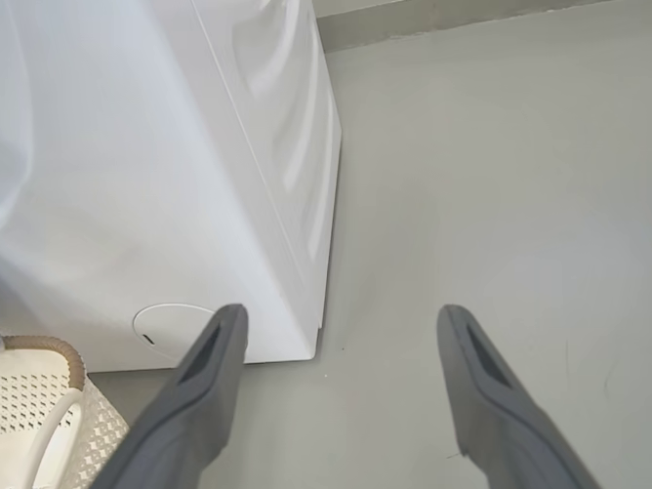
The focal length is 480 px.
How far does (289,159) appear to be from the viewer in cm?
45.2

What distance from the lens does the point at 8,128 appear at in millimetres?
309

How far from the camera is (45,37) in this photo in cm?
24.7

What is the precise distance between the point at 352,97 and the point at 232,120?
54.8 cm

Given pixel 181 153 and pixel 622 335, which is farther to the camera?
pixel 622 335

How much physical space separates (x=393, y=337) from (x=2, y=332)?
395 millimetres

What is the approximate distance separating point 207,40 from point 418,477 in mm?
363

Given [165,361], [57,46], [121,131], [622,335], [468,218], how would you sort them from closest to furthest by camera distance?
[57,46] → [121,131] → [622,335] → [165,361] → [468,218]

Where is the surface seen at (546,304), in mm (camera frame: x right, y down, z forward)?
(216, 58, 470)

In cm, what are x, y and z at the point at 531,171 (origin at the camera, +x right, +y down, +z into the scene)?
(25.9, -9.2, 60.2)

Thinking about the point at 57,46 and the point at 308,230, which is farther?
the point at 308,230

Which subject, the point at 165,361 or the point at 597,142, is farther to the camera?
the point at 597,142

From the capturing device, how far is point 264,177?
14.59 inches

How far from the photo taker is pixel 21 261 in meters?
0.389

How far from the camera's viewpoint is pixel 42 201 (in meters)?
0.336

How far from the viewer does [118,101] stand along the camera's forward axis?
0.893 feet

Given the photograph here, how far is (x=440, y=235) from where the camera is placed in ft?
1.856

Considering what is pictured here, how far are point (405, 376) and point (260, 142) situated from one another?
0.255 metres

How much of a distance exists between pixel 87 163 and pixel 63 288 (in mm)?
157

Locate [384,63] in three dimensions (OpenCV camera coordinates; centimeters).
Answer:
(10.8, -33.4, 88.1)

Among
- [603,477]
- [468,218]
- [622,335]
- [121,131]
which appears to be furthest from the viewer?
[468,218]

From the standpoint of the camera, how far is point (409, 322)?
0.496m

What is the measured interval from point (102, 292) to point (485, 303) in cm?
36.3
